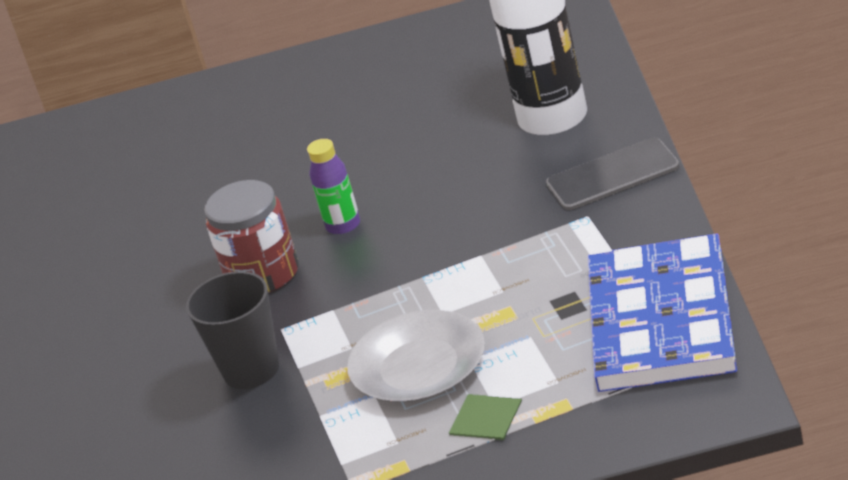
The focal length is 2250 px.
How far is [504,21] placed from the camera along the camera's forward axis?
2.70 meters

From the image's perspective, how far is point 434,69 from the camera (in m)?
2.96

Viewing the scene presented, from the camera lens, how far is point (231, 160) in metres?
2.89

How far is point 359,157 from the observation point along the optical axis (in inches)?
111.45

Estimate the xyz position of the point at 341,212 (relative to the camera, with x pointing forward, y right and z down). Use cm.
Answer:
(268.8, -9.8, -3.3)

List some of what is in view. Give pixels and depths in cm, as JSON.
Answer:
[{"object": "jar", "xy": [251, 232], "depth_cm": 258.4}, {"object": "book", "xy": [660, 314], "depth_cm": 241.3}]

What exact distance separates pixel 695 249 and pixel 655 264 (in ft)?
0.16

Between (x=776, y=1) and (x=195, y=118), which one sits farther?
(x=776, y=1)

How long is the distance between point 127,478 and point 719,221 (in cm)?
182.9

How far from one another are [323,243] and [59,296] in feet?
1.08

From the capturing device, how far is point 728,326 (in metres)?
2.37

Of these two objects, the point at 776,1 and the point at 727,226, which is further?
the point at 776,1

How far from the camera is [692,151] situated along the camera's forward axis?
4.21 m

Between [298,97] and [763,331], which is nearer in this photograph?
[298,97]

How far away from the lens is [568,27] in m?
2.73

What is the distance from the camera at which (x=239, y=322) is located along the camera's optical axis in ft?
7.99

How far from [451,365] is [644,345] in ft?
0.71

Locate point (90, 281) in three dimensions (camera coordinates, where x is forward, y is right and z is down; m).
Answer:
(2.740, -0.406, 0.050)
